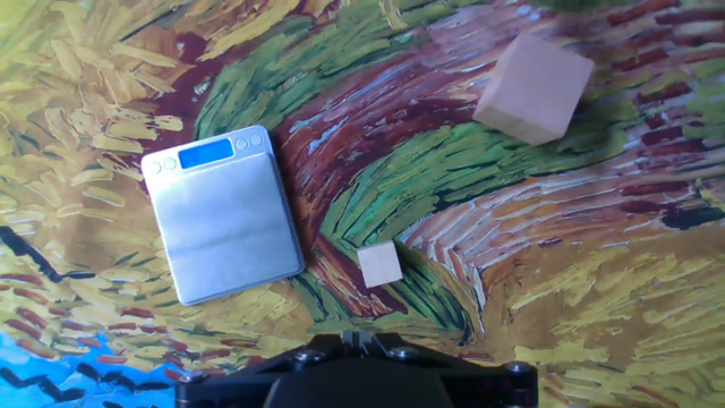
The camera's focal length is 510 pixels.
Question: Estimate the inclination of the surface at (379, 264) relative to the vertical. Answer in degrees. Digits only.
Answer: 89

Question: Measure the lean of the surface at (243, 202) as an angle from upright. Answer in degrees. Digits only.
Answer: 88

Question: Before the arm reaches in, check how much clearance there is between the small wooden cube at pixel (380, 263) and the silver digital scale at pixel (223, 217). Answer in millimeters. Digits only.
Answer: 45

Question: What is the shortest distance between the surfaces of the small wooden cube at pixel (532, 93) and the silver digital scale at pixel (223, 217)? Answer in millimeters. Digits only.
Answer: 162

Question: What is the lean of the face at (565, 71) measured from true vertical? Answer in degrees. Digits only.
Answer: 86

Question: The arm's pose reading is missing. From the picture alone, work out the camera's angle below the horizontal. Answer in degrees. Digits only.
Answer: 90

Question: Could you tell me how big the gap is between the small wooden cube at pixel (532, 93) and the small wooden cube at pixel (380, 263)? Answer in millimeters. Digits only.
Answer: 118

